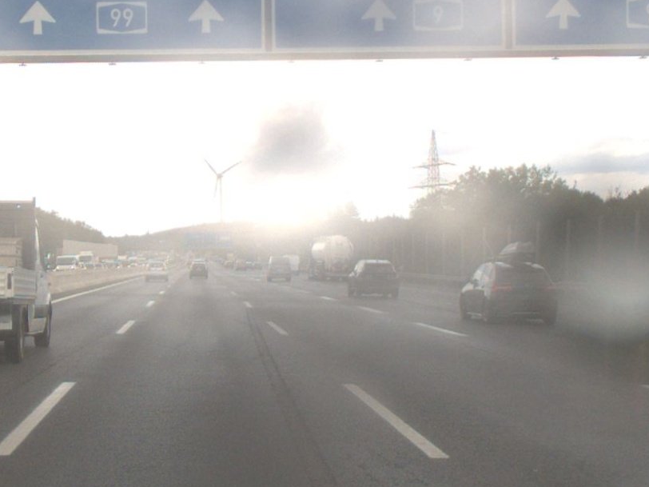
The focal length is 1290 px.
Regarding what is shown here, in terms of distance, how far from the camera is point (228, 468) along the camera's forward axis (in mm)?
9748

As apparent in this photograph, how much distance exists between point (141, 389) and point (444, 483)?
710 centimetres

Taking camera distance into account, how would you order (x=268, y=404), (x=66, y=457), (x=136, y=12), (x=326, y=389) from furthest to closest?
(x=136, y=12) → (x=326, y=389) → (x=268, y=404) → (x=66, y=457)

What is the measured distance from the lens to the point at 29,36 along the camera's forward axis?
26517 millimetres

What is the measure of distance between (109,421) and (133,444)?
4.16 ft

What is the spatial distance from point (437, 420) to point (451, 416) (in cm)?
62

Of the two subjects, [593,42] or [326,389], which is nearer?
[326,389]

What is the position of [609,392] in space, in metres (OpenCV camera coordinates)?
(3.42, 1.71, 15.80)

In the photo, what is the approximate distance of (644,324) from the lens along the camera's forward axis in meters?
34.3

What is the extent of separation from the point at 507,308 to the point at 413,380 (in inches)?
574

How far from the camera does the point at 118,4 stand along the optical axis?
87.5ft

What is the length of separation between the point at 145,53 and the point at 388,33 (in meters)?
5.11

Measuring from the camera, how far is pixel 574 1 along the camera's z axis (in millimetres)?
27719

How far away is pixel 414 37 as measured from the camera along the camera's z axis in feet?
89.7

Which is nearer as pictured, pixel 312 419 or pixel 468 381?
pixel 312 419

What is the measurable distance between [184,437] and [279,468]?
5.34ft

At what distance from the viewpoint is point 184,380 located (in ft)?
55.3

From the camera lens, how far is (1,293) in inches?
624

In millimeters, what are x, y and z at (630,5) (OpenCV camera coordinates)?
(6427, -4798, 27831)

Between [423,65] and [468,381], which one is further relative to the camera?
[423,65]

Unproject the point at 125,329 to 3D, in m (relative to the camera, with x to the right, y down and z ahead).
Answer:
(-4.53, 1.85, 29.05)

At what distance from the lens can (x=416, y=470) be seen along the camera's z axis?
9696 millimetres

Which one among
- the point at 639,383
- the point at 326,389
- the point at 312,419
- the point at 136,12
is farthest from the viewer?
the point at 136,12
